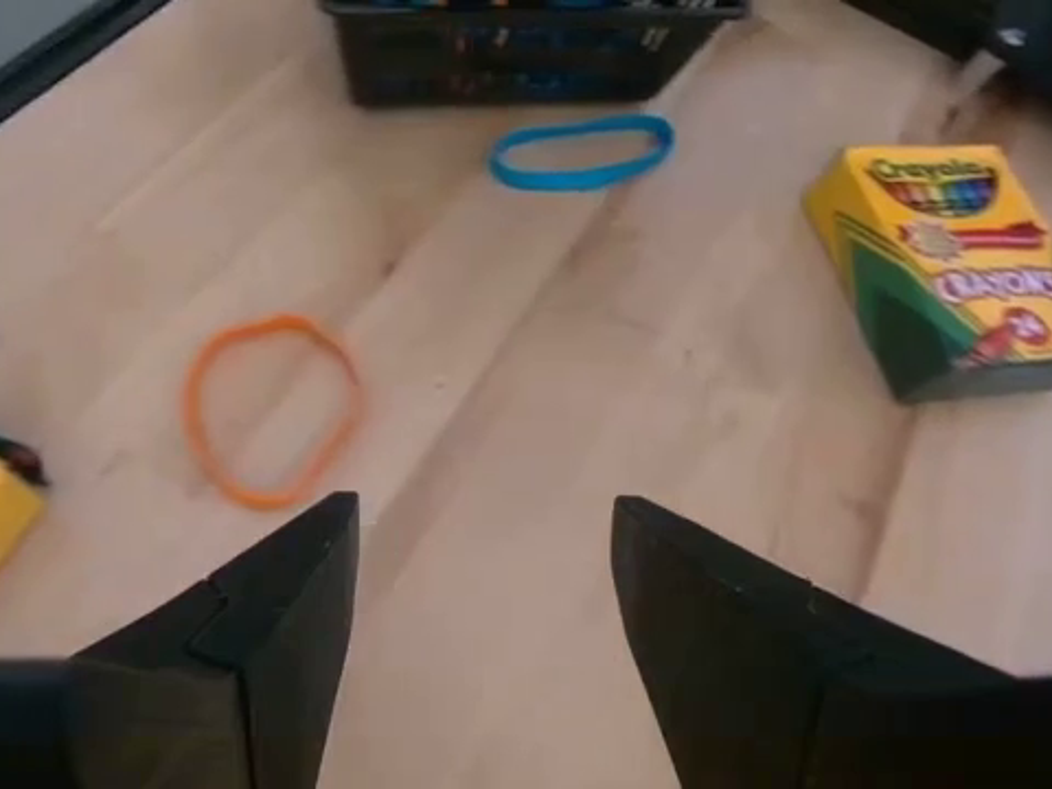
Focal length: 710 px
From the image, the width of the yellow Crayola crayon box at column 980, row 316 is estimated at 80 millimetres.
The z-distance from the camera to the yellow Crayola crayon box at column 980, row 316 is 240 millimetres.
